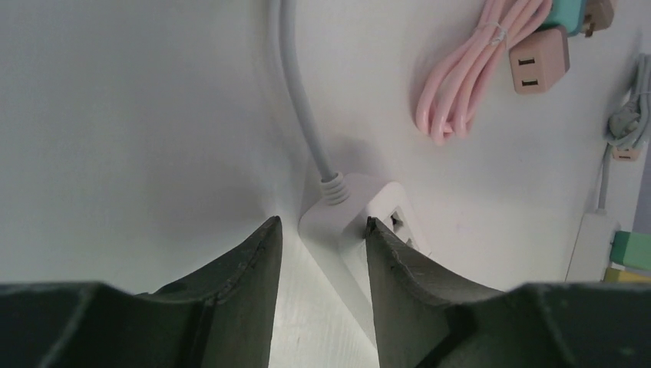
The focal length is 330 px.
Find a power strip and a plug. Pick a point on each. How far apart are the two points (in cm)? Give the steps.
Power strip: at (333, 224), depth ~ 14.5 cm
Plug: at (539, 57), depth ~ 25.0 cm
Difference across the image ~ 19.7 cm
Depth difference = 25.0 - 14.5 = 10.5 cm
Distance = sqrt(difference across the image**2 + depth difference**2) = sqrt(19.7**2 + 10.5**2) = 22.3 cm
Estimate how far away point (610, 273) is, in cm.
40.1
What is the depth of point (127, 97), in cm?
11.4
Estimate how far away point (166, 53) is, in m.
0.12
